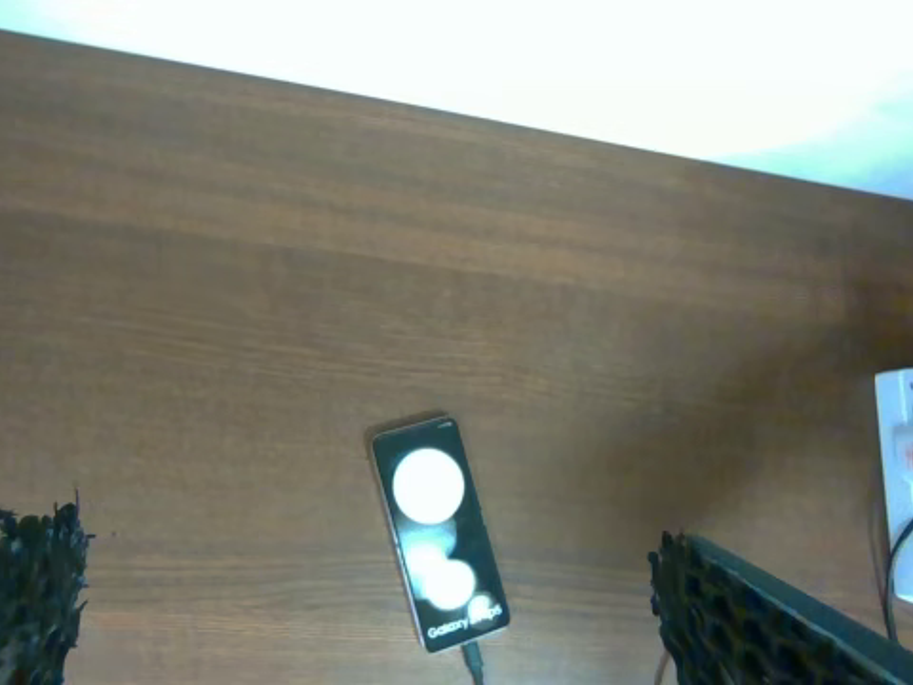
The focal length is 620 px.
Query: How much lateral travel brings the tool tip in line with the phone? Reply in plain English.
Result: 43 mm right, roughly.
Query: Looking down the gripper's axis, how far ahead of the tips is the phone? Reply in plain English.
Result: Around 291 mm forward.
